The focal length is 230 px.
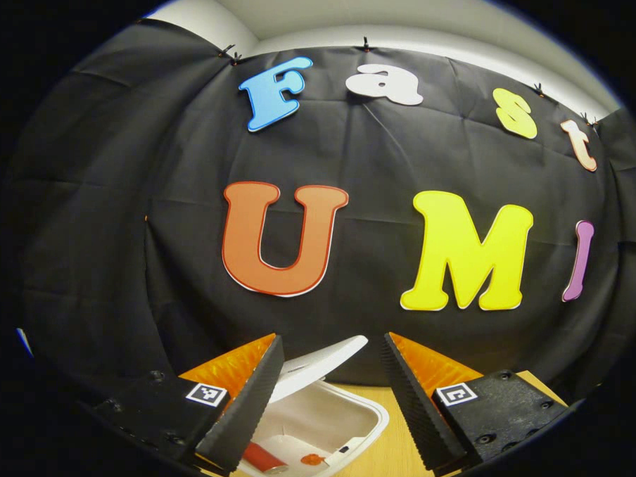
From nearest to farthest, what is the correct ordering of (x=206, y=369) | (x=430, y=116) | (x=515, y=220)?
(x=206, y=369), (x=515, y=220), (x=430, y=116)

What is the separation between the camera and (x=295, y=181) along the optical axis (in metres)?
0.51

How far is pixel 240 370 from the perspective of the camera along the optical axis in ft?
0.30

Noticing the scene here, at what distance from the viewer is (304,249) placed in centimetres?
47.5

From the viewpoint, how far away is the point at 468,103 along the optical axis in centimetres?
43.8

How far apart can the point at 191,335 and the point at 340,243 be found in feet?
1.71

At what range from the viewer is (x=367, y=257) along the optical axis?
46.1cm

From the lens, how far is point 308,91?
21.55 inches

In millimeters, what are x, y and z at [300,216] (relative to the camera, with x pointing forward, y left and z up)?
(490, 40, 55)

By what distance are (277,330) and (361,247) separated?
284mm

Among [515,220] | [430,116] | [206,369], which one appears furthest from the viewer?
[430,116]

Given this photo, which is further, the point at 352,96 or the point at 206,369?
the point at 352,96

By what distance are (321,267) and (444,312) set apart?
0.30m

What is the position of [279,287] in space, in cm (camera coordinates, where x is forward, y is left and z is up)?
(46.5, 8.3, -11.8)

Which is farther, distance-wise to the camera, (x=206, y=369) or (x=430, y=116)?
(x=430, y=116)

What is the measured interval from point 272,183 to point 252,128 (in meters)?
0.22

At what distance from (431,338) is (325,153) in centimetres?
56.2

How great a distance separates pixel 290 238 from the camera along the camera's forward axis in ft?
1.58

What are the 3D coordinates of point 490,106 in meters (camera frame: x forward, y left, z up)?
(0.417, -0.510, 0.474)

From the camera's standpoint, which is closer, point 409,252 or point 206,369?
point 206,369

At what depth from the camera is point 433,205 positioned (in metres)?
0.44

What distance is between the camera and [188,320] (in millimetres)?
516

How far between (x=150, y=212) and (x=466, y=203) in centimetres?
82.2
